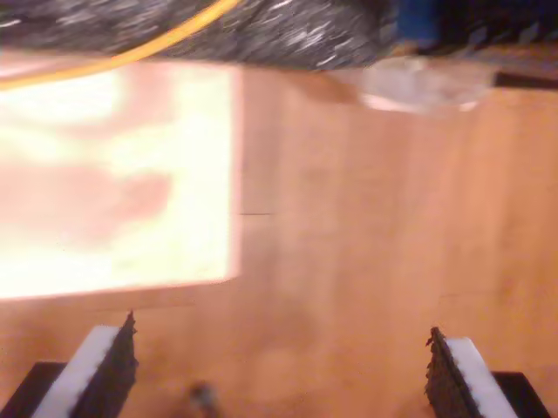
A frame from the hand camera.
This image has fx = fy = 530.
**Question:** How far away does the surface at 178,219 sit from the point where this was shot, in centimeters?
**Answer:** ~32.8 cm

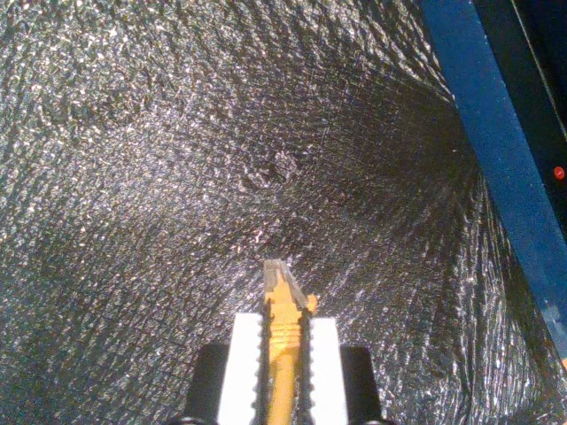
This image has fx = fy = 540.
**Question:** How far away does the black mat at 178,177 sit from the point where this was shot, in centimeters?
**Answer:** ~36.2 cm

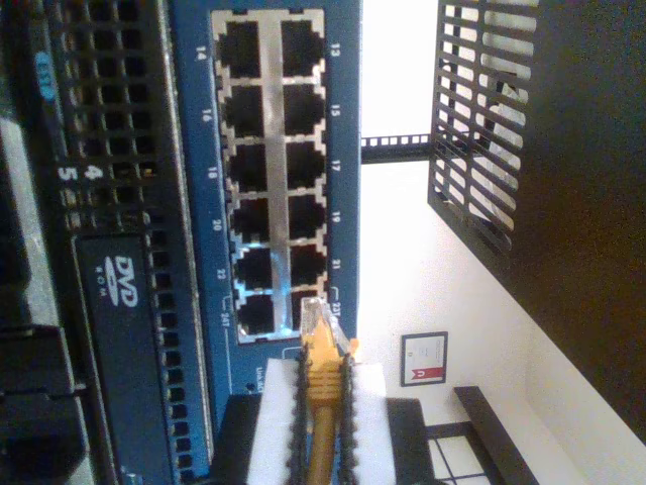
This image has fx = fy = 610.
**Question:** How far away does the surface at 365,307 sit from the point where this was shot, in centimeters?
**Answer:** ~470.6 cm

